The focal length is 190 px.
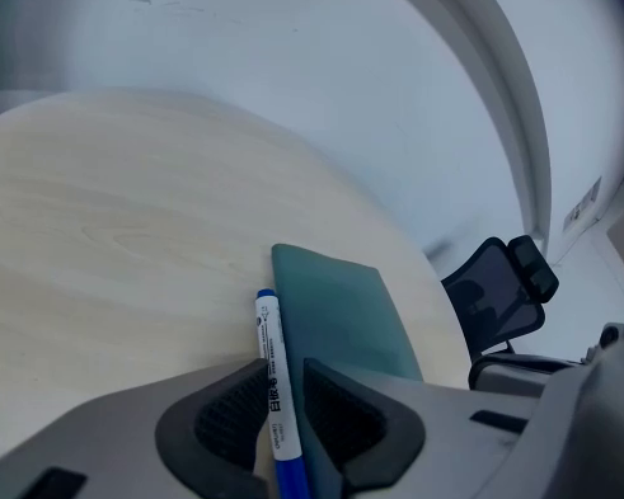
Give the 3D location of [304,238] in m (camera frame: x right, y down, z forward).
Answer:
(-0.009, -0.014, 0.239)

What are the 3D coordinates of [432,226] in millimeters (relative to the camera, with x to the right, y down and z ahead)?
(689, -138, 1023)

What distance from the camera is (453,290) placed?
3.129 feet

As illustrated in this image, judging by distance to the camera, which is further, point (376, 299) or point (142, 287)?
point (376, 299)

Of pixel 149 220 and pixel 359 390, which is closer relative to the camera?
pixel 359 390

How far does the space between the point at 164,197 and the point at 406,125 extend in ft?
2.618

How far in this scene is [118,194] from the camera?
127mm

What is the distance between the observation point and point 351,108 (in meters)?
0.576

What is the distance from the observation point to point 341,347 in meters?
0.145

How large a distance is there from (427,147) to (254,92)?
26.62 inches

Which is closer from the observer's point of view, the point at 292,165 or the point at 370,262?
the point at 370,262

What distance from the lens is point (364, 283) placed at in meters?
0.216

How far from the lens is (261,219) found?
0.707 ft

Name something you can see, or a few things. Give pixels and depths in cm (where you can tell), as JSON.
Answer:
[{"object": "white marker", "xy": [272, 352], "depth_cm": 11.5}, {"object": "round wooden table", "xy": [74, 249]}]

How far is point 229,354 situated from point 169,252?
0.302 ft

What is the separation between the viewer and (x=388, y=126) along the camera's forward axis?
0.630m

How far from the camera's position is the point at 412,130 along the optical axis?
643mm

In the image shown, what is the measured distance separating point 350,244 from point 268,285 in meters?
0.171
